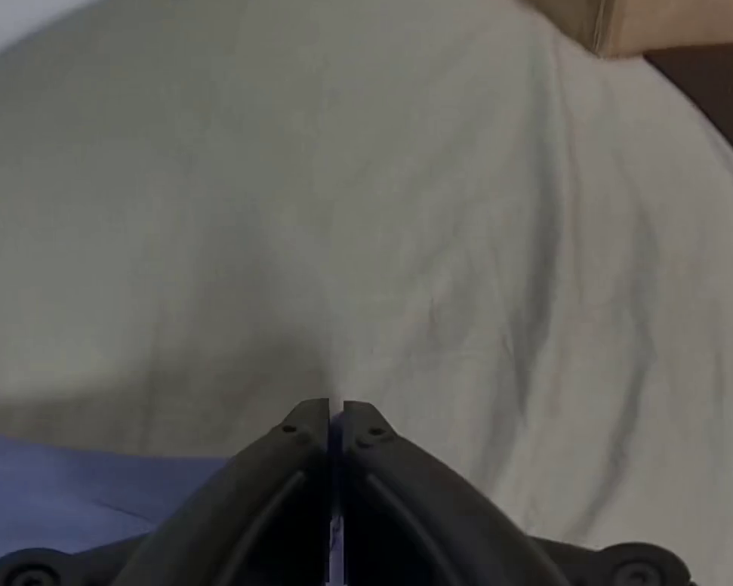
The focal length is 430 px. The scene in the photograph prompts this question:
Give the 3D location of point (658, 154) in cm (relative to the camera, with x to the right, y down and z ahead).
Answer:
(23.9, -10.1, 28.5)

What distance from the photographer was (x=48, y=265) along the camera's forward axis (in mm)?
297

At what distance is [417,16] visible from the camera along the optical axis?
39.3cm

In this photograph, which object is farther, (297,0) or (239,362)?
(297,0)

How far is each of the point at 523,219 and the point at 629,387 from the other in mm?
127

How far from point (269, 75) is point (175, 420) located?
0.318 metres

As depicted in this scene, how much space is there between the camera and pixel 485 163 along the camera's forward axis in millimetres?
296

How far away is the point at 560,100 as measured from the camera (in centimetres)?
31.9

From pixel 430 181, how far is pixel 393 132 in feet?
0.188

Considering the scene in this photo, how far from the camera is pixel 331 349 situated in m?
0.249

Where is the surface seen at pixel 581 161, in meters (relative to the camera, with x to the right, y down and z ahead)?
(0.164, -0.093, 0.288)

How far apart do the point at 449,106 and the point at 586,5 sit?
7.77 inches

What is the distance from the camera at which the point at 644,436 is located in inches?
8.12

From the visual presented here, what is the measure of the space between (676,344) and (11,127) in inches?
28.82

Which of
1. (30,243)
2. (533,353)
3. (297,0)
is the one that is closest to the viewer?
(533,353)

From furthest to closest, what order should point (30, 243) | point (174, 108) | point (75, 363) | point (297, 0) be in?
1. point (297, 0)
2. point (174, 108)
3. point (30, 243)
4. point (75, 363)

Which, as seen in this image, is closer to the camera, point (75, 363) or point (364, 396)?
point (364, 396)

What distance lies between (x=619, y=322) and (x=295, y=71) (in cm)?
34.6

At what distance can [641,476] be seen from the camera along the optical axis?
0.647 ft

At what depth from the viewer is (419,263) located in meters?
0.267

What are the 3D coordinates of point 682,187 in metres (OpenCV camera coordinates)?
(0.246, -0.070, 0.269)

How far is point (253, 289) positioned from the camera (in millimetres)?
271
